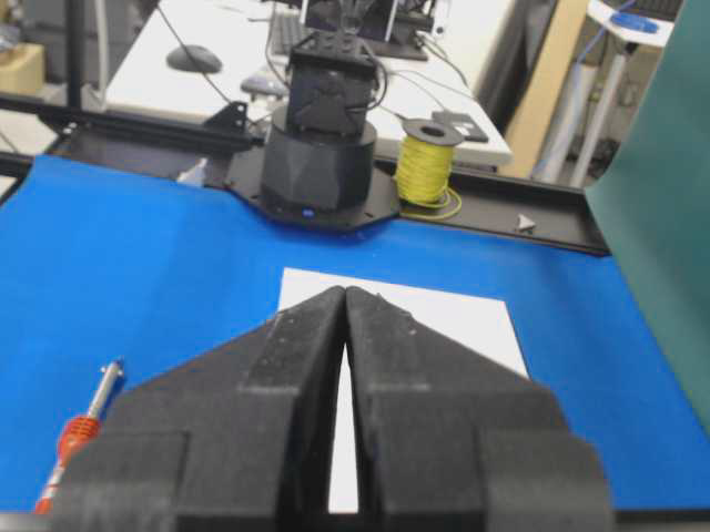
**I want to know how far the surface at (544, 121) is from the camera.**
~214.5 cm

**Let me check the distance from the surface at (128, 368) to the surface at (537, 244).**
~49.2 cm

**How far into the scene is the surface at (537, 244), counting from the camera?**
~83.3 cm

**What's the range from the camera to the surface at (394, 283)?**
~70.9 cm

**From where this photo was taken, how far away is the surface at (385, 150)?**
~108.0 cm

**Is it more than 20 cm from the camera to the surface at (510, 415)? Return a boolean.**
false

